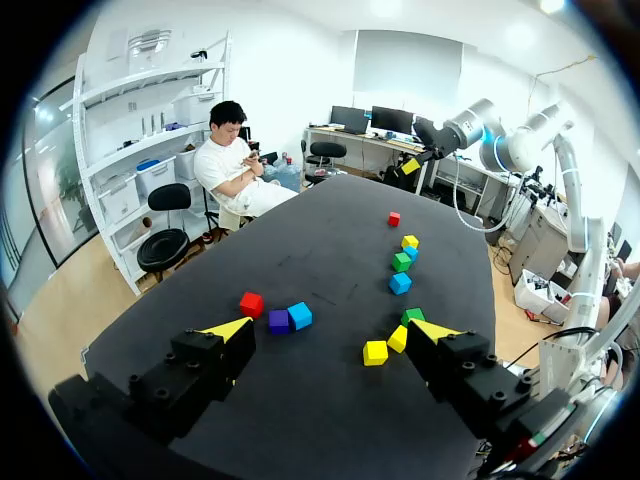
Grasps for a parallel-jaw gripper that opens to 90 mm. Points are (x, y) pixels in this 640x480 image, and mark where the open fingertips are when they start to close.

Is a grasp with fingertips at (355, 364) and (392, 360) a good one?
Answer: Yes

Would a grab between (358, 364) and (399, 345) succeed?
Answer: No

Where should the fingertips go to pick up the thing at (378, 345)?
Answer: [[356, 356], [388, 355]]

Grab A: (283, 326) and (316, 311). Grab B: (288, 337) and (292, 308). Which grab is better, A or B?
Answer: B

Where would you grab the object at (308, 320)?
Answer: [[266, 325], [313, 316]]

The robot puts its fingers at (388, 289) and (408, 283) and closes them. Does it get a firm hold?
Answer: Yes

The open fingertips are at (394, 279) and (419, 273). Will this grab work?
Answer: No

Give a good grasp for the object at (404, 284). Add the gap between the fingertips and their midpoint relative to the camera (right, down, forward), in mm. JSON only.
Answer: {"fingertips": [[384, 281], [409, 296]], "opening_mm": 63, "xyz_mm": [137, 90, 408]}

